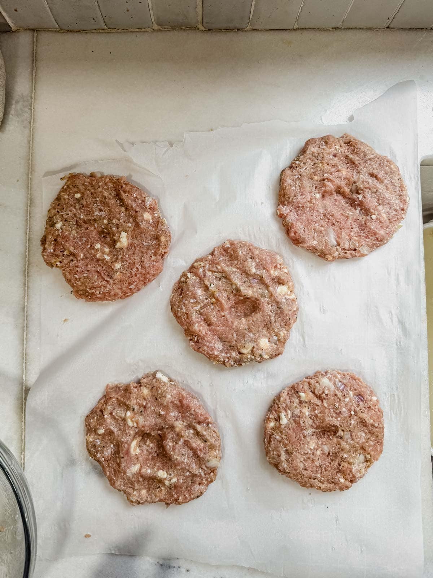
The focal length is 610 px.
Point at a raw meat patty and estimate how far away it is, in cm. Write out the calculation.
Location: (153, 440)
Edge pixels: (99, 400), (210, 483)
Span in pixels = √((210 − 99)² + (483 − 400)²) = 139 px
Actual span ≈ 11.2 cm
Distance from the camera = focal length × actual span / span in pixels = 610 × 11.2 / 139 = 49.2 cm
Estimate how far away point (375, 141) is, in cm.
51.5
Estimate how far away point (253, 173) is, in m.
0.513
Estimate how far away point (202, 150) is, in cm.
51.3
